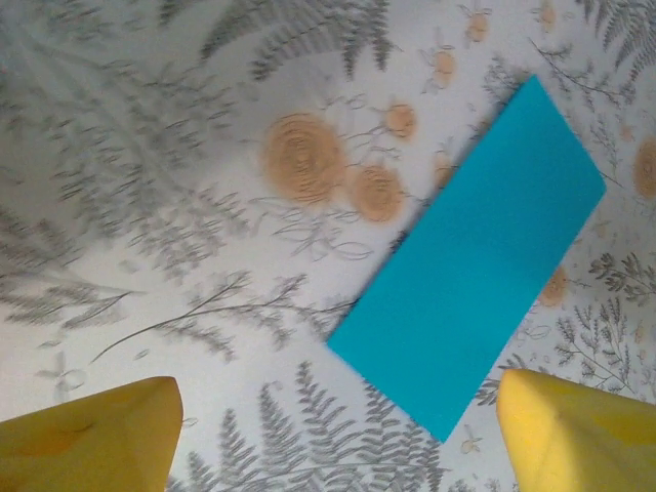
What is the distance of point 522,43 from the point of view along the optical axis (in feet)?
0.783

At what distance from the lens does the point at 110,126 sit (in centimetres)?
14.4

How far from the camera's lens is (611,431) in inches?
2.79

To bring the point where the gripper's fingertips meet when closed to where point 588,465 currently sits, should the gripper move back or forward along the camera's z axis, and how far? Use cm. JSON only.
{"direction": "back", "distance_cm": 3.2}

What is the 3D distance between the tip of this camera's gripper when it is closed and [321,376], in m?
0.097

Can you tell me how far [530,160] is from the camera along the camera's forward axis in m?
0.240

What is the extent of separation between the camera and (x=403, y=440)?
0.211 meters

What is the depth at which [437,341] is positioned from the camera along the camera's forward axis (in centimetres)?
21.7

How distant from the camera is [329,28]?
0.181m

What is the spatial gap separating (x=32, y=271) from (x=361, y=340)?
5.37 inches

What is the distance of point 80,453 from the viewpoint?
0.201 feet

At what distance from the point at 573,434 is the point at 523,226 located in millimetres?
198

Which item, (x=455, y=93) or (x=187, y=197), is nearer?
(x=187, y=197)

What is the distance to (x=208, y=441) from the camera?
6.48 inches

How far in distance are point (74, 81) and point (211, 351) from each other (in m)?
0.112

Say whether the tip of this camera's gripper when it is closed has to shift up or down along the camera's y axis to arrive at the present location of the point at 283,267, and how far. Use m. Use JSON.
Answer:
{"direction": "up", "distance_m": 0.025}

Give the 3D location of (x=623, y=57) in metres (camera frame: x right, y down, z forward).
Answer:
(0.212, -0.137, 0.286)

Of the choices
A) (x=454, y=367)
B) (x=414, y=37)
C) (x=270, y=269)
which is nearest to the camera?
(x=270, y=269)

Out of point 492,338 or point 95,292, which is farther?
point 492,338

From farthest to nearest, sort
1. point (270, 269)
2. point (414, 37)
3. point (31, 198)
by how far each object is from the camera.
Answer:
point (414, 37)
point (270, 269)
point (31, 198)

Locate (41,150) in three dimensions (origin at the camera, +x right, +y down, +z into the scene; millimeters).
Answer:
(-99, -33, 135)

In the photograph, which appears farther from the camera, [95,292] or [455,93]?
[455,93]

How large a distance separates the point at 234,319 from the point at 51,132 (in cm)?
9.4

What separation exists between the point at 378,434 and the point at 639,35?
1.107ft

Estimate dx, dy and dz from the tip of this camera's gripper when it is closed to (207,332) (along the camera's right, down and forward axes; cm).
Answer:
(-5.2, 0.1, 6.9)

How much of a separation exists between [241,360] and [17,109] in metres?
0.121

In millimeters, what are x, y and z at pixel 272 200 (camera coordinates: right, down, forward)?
(-26, -20, 173)
